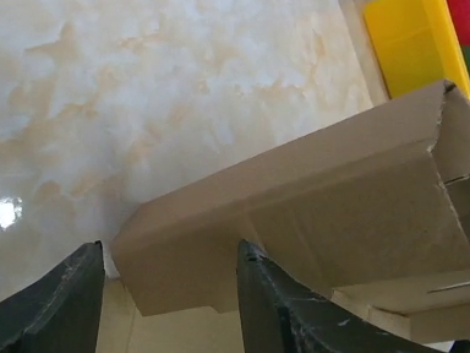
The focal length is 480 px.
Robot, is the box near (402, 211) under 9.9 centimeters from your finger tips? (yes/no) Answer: Yes.
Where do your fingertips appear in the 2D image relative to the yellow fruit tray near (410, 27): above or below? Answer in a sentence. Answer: In the 2D image, the fingertips are below the yellow fruit tray near (410, 27).
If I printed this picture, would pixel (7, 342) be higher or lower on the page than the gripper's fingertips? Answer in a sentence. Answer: Pixel (7, 342) is lower in the picture.
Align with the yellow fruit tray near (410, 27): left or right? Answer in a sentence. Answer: That's right.
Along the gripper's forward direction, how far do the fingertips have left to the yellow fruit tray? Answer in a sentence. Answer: The yellow fruit tray is 25.4 centimeters ahead.
